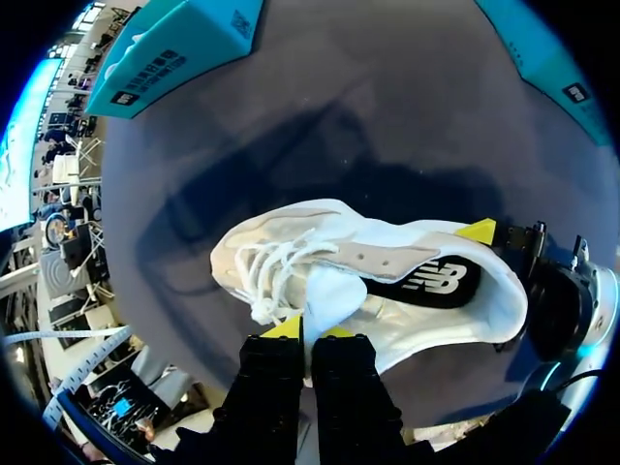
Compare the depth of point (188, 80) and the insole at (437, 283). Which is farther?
point (188, 80)
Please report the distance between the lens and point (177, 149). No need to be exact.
25 cm
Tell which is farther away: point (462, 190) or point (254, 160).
point (254, 160)
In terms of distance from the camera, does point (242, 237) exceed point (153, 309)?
no
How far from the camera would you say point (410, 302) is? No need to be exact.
16 cm
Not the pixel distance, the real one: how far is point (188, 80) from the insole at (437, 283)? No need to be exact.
45 cm
